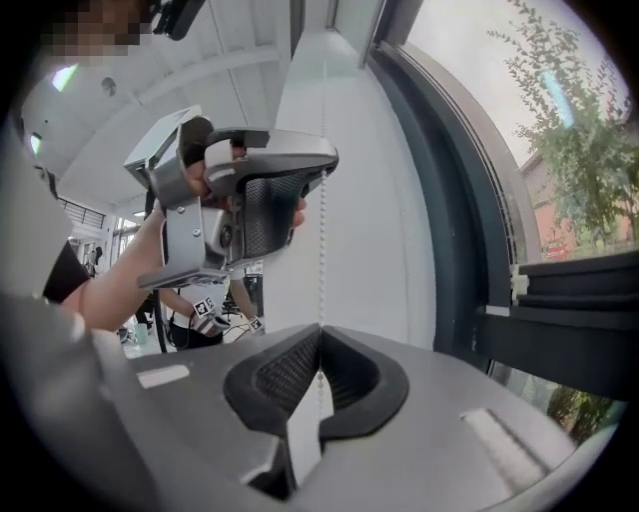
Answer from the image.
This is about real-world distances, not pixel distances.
Determine the distance from the point at (413,224) to the point at (299,152). Round it.
=> 0.18 m
Between the point at (213,251) and the point at (366,258), which is at greater depth?
=> The point at (366,258)
Report the depth value at the point at (413,224). Round it.
=> 0.19 m
What's the distance to the point at (299,152) from the camera position? Round it.
=> 0.10 m
Next, the distance between the point at (435,336) and the point at (368,344). Round it.
=> 0.18 m
Depth of the point at (368,344) from the viewer? Round it.
=> 0.07 m
Distance, the point at (333,340) to the point at (366,258)? Round it.
=> 0.12 m
